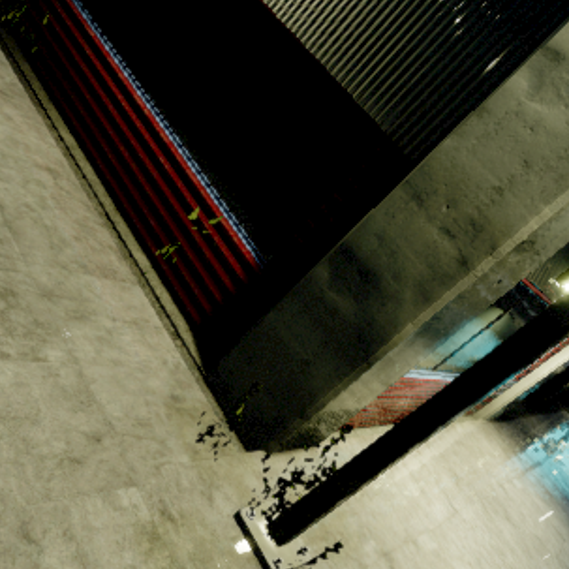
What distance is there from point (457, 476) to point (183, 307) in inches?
190

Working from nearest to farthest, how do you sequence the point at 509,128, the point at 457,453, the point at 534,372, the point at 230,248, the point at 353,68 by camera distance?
the point at 509,128, the point at 353,68, the point at 230,248, the point at 457,453, the point at 534,372

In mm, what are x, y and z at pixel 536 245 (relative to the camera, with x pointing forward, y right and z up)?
(4645, 1861, 254)

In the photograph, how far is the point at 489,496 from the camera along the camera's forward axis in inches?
344

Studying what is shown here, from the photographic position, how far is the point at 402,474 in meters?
6.99

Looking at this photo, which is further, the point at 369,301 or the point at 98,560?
the point at 369,301

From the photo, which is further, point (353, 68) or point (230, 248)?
point (230, 248)

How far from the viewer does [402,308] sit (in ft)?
15.4

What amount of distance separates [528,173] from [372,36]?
77.0 inches

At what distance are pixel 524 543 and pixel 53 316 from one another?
7401 millimetres

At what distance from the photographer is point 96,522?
3.25 m

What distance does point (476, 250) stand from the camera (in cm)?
448

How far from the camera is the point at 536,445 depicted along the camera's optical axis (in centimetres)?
1387

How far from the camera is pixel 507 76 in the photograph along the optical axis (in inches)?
189

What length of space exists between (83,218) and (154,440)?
2.61 meters

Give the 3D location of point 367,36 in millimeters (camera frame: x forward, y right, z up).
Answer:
(5491, 688, 2074)

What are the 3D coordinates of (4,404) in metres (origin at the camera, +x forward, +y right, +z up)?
(3.41, -1.66, -0.73)

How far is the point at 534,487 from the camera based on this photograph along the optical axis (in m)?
11.0

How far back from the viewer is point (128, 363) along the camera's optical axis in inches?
182

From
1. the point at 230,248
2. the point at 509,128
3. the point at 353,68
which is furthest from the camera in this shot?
the point at 230,248

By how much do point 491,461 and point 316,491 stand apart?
714 cm

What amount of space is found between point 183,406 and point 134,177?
306 centimetres

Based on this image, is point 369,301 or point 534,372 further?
point 534,372
